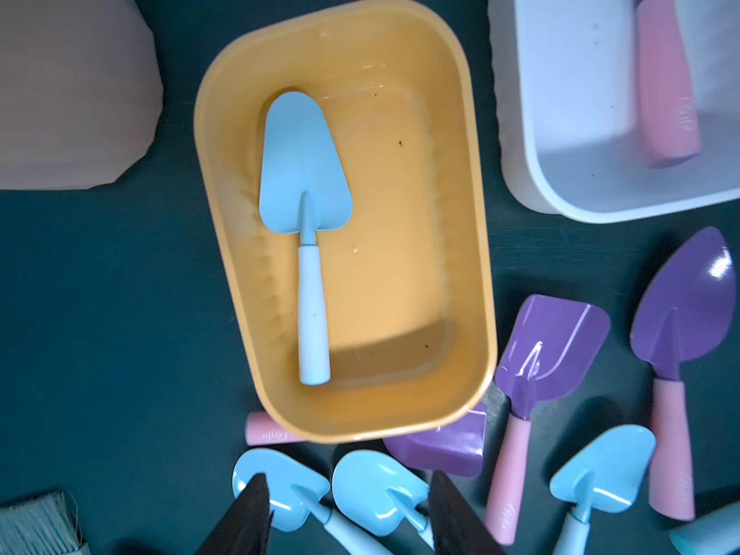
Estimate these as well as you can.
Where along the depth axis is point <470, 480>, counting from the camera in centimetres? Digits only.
29.5
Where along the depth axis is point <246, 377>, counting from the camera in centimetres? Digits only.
27.8
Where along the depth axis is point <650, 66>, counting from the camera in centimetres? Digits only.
23.1
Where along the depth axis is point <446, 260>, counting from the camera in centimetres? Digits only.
25.8
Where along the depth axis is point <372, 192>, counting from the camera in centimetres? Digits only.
25.4
